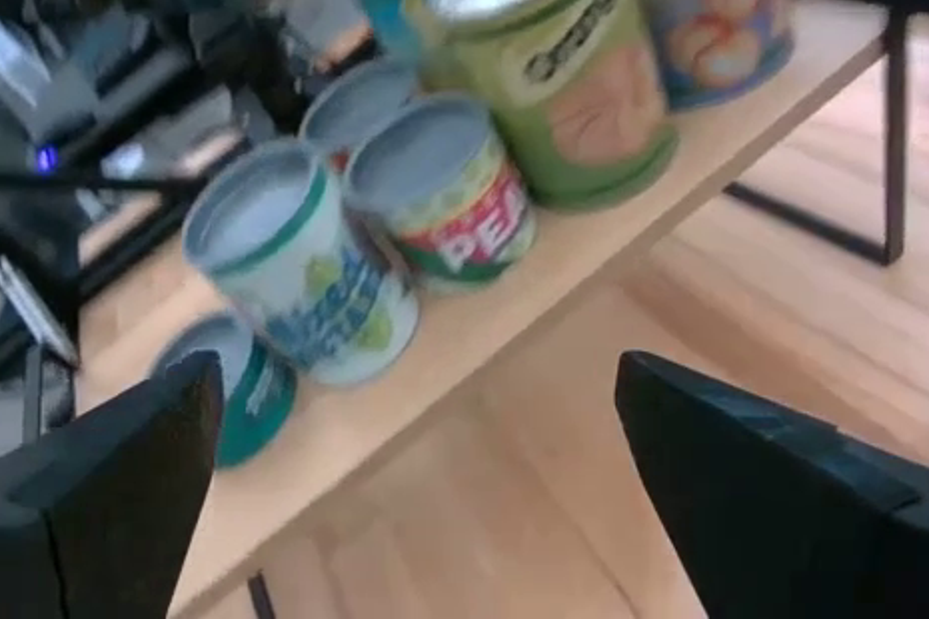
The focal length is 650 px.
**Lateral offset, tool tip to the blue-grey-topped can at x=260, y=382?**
Left: 57 millimetres

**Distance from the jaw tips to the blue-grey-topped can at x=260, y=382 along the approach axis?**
Approx. 140 millimetres

